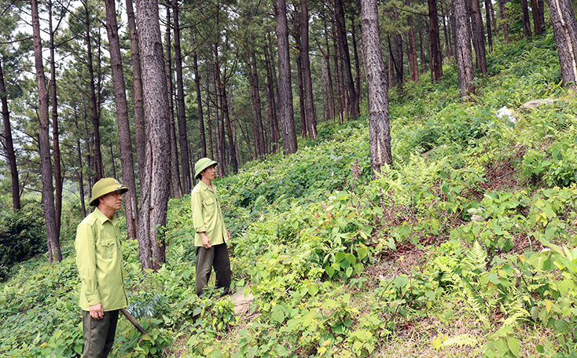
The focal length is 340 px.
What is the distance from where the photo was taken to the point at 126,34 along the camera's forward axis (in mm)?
20578

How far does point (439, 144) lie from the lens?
6969 mm

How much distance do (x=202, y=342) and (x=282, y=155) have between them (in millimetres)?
9142

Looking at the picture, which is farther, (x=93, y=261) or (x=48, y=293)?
(x=48, y=293)

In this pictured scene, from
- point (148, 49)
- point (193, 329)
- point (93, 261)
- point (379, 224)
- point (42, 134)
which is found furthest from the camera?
point (42, 134)

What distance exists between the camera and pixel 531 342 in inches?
104

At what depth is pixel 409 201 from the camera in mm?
4785

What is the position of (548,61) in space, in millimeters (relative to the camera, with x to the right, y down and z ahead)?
(7790, -3524, 10164)

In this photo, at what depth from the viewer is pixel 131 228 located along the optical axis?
31.2 ft

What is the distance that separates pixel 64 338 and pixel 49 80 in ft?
62.9

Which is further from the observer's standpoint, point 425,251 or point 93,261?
point 425,251

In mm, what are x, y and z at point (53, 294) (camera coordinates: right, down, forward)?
(-4946, 2436, 7121)

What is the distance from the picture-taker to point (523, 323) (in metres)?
2.82

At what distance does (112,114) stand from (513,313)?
102ft

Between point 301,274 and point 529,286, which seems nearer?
point 529,286

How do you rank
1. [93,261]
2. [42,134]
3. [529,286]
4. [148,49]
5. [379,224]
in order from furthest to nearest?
[42,134]
[148,49]
[379,224]
[93,261]
[529,286]

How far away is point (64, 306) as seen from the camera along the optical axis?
5.18 m

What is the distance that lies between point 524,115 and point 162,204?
6.70 metres

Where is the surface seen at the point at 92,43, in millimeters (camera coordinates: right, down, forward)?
(-11978, -8282, 20703)

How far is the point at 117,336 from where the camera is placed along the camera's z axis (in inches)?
169

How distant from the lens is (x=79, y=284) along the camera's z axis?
20.4ft

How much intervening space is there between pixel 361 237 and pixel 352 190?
3.90 feet

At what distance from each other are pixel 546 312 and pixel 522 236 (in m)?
1.39
